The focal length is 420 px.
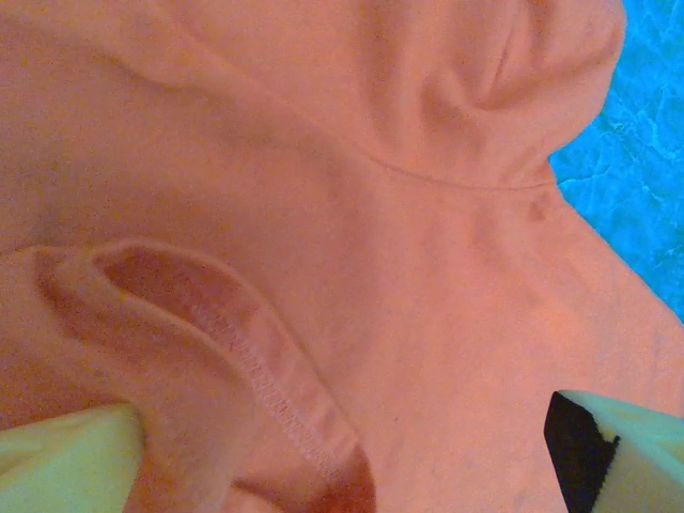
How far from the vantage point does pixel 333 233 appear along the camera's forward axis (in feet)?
0.42

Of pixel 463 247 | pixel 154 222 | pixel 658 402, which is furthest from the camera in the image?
pixel 658 402

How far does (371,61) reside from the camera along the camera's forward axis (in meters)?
0.12

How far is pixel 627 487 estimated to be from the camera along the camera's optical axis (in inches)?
2.70

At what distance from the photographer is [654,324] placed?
24.4cm

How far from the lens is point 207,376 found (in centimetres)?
11.9

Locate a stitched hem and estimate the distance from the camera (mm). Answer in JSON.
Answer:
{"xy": [257, 374], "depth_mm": 126}

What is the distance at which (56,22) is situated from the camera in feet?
0.28

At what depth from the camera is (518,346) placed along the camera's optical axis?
0.608 ft

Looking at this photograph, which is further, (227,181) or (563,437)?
(227,181)

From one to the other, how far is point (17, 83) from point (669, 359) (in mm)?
343

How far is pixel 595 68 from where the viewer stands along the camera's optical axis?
0.558 ft

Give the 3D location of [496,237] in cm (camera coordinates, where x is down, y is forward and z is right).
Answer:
(-0.8, 16.3, 6.2)

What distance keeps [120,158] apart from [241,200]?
0.099 ft

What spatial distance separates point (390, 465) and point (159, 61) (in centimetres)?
15.5

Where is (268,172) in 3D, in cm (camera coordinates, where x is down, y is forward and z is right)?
(-2.3, 11.5, -1.9)

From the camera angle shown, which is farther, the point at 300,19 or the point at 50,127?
the point at 300,19

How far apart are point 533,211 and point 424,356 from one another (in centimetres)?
7.4
